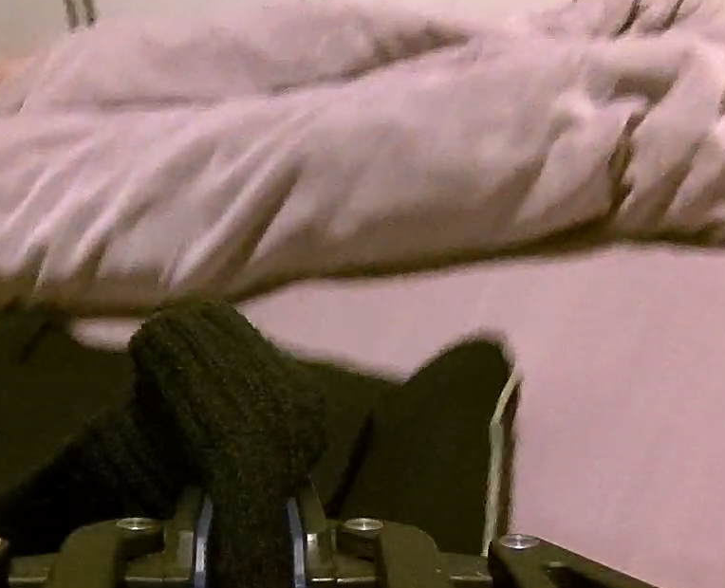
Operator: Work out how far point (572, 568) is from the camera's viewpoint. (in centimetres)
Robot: About 8.5 centimetres
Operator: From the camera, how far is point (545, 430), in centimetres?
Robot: About 36.2 centimetres
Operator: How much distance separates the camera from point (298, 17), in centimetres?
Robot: About 82.5 centimetres
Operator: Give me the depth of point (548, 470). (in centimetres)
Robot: About 33.3 centimetres
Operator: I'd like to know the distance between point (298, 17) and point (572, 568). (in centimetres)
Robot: About 83.6 centimetres
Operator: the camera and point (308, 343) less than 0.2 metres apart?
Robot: Nope
